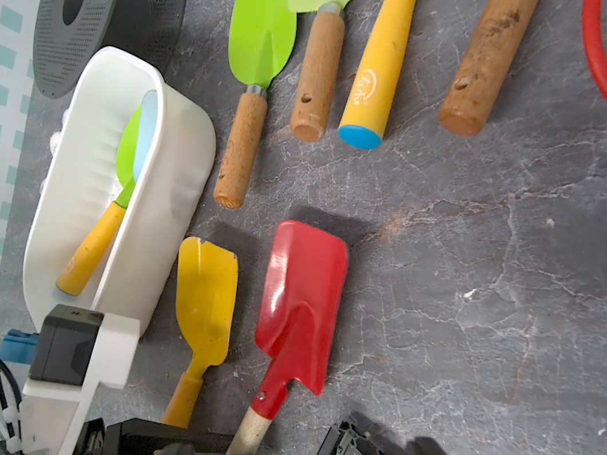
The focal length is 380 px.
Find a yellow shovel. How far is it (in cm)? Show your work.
Pixel: (205, 299)
Edges: (193, 411), (210, 242)
Apparent size = sqrt((210 - 193)^2 + (411 - 242)^2) = 170 px
Physical size: about 12.7 cm
Depth = focal length * physical size / apparent size = 380 * 12.7 / 170 = 28.4 cm
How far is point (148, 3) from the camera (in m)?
0.422
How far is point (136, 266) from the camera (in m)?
0.302
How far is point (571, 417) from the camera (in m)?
0.168
